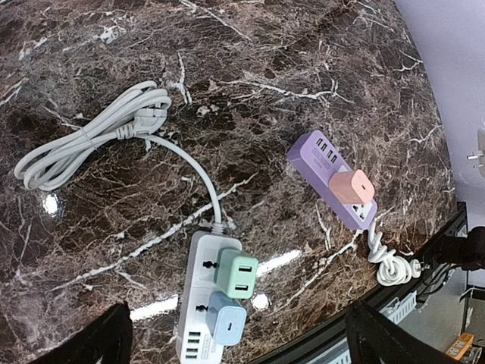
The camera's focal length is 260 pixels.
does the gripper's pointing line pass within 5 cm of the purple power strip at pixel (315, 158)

No

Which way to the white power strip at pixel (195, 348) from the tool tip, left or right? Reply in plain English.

It's left for the white power strip at pixel (195, 348).

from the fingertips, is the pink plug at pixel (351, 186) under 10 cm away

No

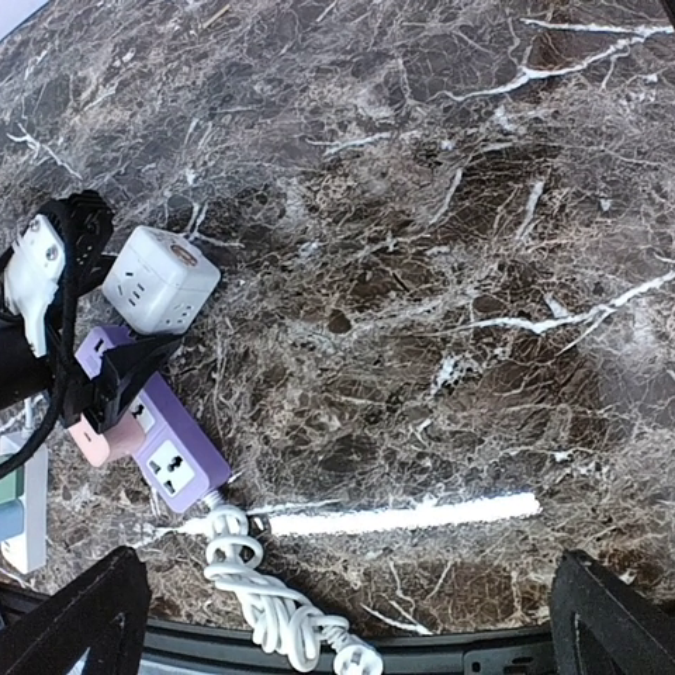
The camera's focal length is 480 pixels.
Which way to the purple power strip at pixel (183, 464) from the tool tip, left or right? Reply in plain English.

It's left for the purple power strip at pixel (183, 464).

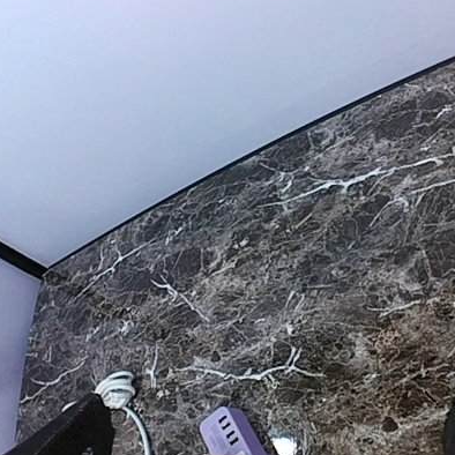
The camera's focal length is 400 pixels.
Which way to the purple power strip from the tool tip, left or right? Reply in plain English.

It's left for the purple power strip.

